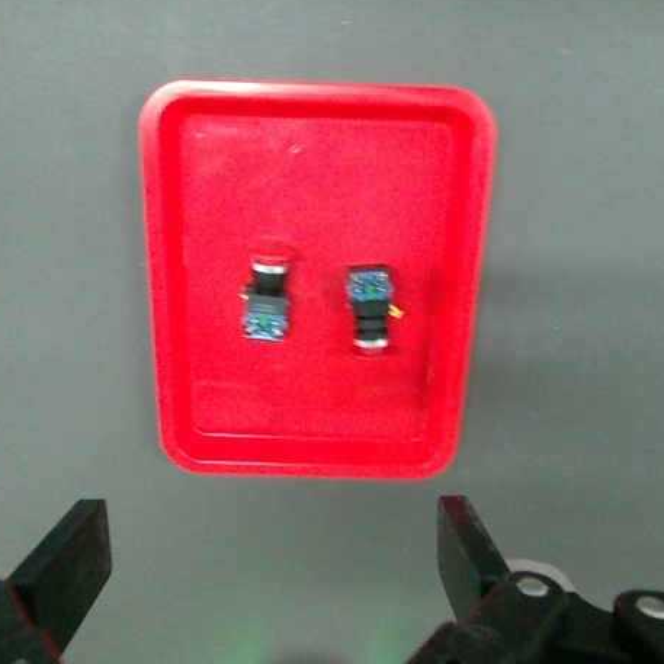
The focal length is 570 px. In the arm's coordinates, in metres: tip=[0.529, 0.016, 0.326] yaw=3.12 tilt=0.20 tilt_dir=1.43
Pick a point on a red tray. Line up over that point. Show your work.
Red tray: pixel (327, 176)
Going straight down, the gripper lands at: (307, 283)
Error right in the picture ≈ 0.019 m
Error up in the picture ≈ 0.088 m
Picture right, in the arm's axes = (cos(yaw), sin(yaw)) = (cos(3.12), sin(3.12)) = (-1.000, 0.022)
Picture up, in the arm's axes = (-sin(yaw), cos(yaw)) = (-0.022, -1.000)
Move = error right * picture right + error up * picture up = 0.019 * (-1.000, 0.022) + 0.088 * (-0.022, -1.000) = (-0.021, -0.088) m
New position = tip + move = (0.529, 0.016) + (-0.021, -0.088) = (0.508, -0.072) m
Distance to move = sqrt((-0.021)^2 + (-0.088)^2) = 0.090 m
Lined up before the move (within 0.02 m)? 0.090 >= 0.02, so no
